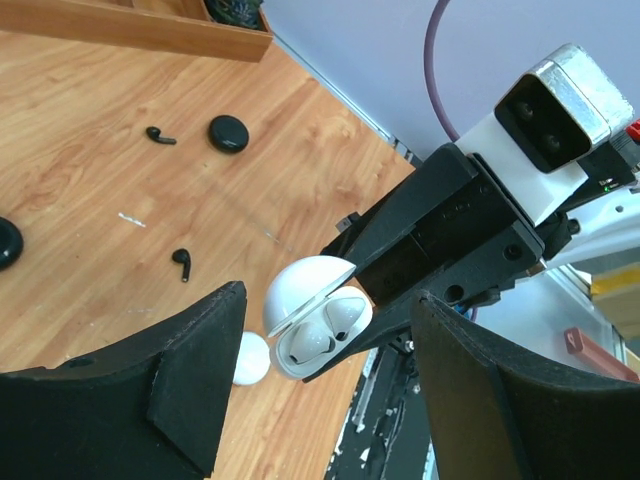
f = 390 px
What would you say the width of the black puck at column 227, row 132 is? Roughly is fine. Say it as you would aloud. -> five centimetres
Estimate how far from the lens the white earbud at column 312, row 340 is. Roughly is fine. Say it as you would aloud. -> fifteen centimetres
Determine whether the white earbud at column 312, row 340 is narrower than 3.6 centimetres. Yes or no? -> yes
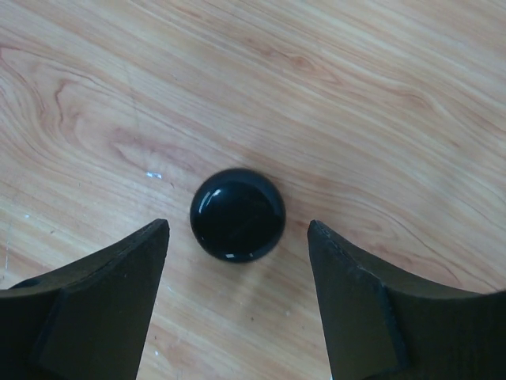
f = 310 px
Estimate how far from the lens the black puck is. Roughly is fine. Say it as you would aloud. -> fifteen centimetres
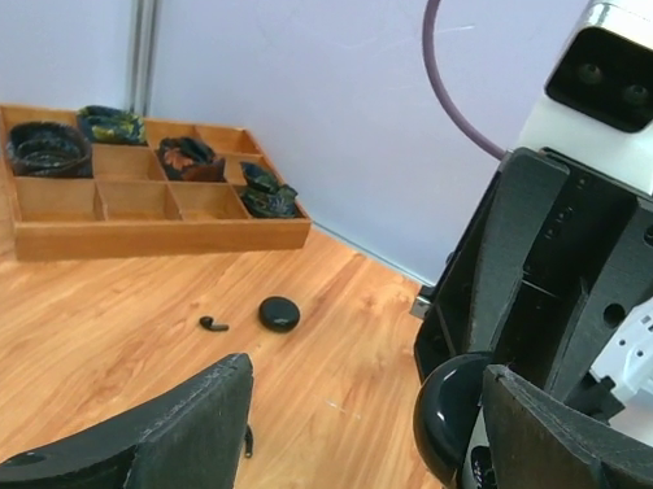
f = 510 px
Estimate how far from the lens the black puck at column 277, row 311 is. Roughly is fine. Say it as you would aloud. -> fifty-nine centimetres
